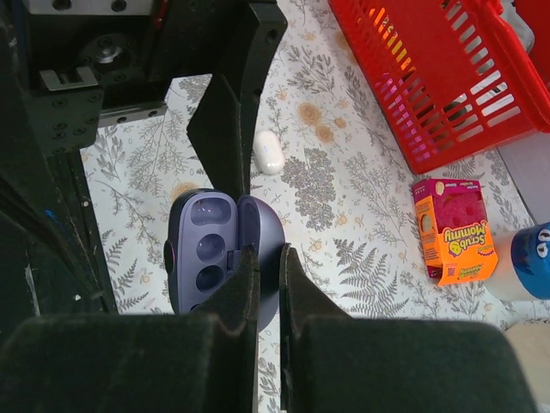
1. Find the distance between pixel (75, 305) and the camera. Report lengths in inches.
In this image, the depth of pixel (75, 305) is roughly 15.0 inches.
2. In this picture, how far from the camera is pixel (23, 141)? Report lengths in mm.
Pixel (23, 141) sits 117 millimetres from the camera.
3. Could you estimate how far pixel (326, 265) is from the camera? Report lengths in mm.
Seen from the camera, pixel (326, 265) lies at a depth of 479 millimetres.
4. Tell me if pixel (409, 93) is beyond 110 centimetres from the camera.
nope
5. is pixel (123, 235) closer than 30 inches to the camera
yep
